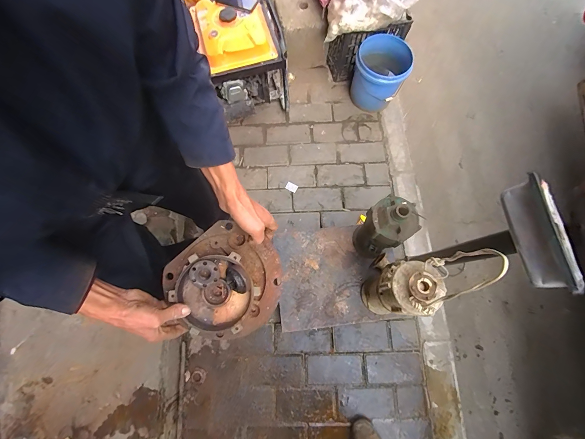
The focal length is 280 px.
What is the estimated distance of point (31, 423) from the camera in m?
1.01

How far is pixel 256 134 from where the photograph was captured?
1558mm

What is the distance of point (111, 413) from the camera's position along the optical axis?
102.4cm

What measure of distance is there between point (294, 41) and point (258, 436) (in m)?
1.94

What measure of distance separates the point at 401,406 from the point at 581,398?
861 mm

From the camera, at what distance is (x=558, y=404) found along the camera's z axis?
1.33 meters

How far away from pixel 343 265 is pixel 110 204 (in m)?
0.89

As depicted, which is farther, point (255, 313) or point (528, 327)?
point (528, 327)

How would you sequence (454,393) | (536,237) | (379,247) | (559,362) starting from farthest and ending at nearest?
(559,362)
(454,393)
(379,247)
(536,237)

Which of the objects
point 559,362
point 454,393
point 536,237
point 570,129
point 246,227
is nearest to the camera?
point 246,227

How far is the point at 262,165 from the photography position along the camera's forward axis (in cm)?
148.5

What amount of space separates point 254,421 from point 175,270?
36.60 inches

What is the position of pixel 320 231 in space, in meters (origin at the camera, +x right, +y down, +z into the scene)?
(0.123, 0.055, 1.257)

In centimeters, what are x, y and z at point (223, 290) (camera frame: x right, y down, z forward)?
(-13.8, 14.3, 56.5)

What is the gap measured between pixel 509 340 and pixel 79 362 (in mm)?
1974

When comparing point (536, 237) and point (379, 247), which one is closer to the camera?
point (536, 237)

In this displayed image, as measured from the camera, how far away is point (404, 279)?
2.679ft

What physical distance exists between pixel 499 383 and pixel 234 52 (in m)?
1.98

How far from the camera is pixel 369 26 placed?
1347 millimetres

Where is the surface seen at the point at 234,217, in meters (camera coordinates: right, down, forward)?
(-0.100, -0.004, 0.484)

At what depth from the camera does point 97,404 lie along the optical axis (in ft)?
3.38

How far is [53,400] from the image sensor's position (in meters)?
1.04

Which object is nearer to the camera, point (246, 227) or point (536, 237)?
point (246, 227)
